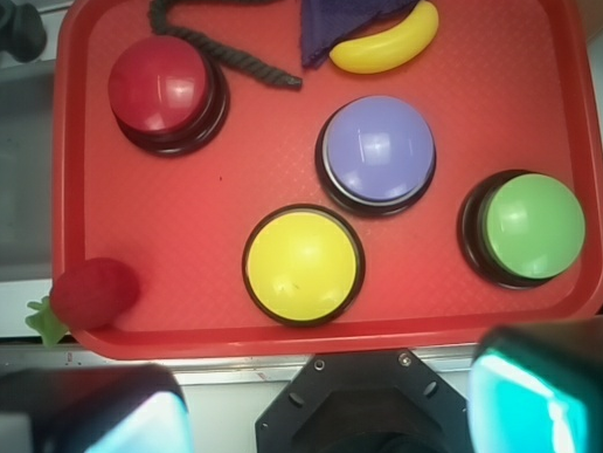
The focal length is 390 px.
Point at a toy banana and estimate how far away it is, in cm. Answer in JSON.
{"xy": [387, 41], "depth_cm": 28.3}
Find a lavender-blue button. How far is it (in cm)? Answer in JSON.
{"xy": [378, 149], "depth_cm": 26.6}
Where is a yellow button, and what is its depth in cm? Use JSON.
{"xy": [303, 265], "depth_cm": 26.3}
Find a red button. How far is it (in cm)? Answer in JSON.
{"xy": [160, 87], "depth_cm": 27.2}
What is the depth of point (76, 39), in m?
0.299
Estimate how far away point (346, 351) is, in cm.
28.2
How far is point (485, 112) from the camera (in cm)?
30.1
